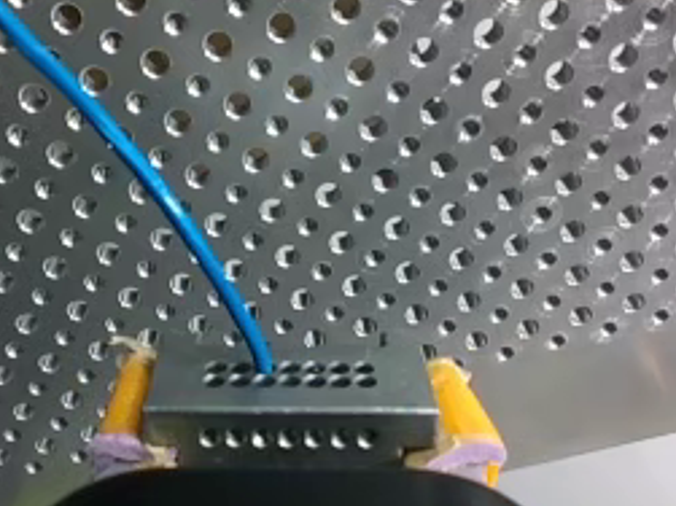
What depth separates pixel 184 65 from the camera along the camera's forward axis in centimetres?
24.8

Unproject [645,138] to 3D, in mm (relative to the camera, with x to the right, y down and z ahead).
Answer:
(102, -38, 280)

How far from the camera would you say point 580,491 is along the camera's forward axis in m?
0.378

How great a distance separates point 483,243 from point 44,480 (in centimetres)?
20.9

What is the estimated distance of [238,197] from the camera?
277 mm

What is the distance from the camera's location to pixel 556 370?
33.4 centimetres

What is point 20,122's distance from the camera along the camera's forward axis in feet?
0.825

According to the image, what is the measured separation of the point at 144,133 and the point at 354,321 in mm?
108

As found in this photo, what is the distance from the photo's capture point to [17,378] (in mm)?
307

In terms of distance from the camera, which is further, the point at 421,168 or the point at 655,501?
the point at 655,501

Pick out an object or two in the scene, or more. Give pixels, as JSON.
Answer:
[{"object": "connector", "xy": [292, 418]}, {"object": "blue cable", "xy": [114, 143]}]

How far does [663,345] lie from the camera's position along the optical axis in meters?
0.332

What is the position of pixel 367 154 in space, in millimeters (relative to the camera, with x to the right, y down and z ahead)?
(10, -33, 272)

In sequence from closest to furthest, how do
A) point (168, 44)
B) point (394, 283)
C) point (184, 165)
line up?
point (168, 44)
point (184, 165)
point (394, 283)

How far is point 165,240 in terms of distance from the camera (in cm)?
28.5

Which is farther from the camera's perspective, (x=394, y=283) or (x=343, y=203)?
(x=394, y=283)

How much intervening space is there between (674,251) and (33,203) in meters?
0.229
